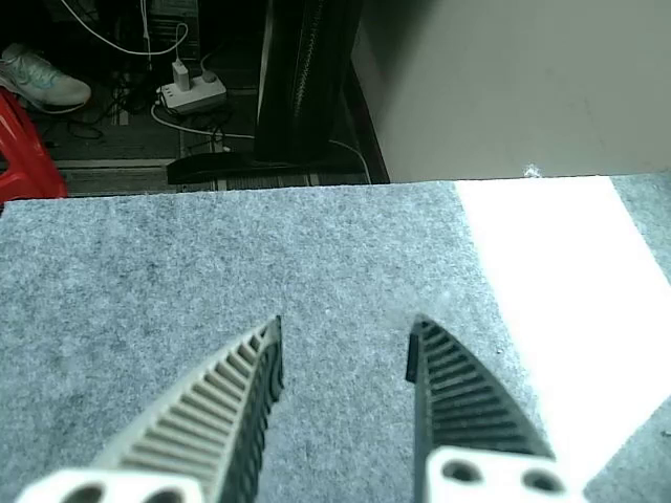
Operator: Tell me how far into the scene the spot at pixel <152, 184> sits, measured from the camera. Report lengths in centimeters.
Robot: 87.3 cm.
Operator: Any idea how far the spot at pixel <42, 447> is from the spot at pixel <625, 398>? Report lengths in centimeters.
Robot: 30.6 cm.
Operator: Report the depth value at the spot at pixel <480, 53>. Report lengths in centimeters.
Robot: 75.5 cm.
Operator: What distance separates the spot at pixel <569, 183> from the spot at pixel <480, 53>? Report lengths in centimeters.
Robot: 49.3 cm.
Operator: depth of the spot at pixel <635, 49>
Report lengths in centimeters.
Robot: 50.7 cm.
